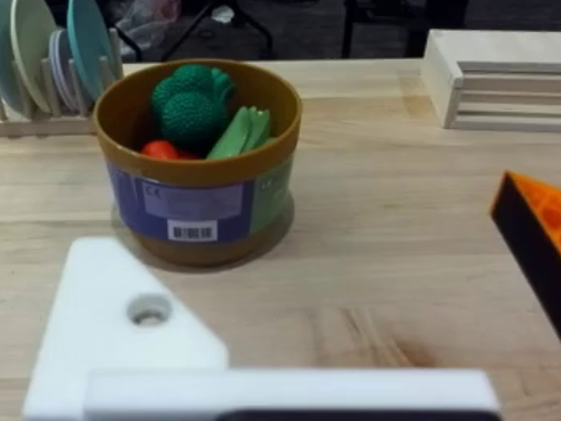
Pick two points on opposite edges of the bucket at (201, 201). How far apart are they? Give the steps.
Physical size ≈ 12.0 cm
Edges: (105, 163), (292, 163)
Apparent size = 292 - 105 = 187 px
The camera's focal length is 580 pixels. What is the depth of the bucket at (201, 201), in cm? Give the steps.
Distance = focal length × physical size / apparent size = 580 × 12.0 / 187 = 37.2 cm
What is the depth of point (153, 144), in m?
0.405
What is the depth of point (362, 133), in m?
0.540
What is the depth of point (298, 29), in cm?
295.0
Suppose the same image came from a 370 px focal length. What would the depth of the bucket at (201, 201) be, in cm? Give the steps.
Distance = focal length × physical size / apparent size = 370 × 12.0 / 187 = 23.7 cm
